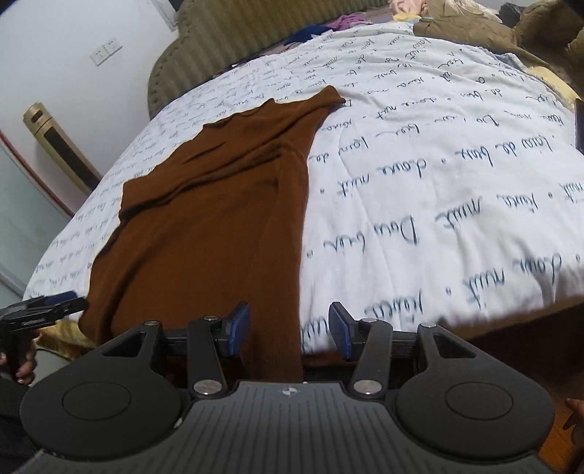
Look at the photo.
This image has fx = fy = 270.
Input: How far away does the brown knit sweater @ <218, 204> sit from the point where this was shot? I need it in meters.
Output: About 0.308 meters.
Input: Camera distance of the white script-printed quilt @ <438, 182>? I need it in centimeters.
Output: About 21.0 centimeters.
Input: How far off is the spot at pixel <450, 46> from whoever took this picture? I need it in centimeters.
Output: About 33.2 centimeters.
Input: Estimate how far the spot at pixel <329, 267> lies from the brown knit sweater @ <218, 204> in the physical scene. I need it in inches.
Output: About 6.4 inches.
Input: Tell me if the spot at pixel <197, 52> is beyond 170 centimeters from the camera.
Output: No.
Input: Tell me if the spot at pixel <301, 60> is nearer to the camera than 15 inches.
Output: No.
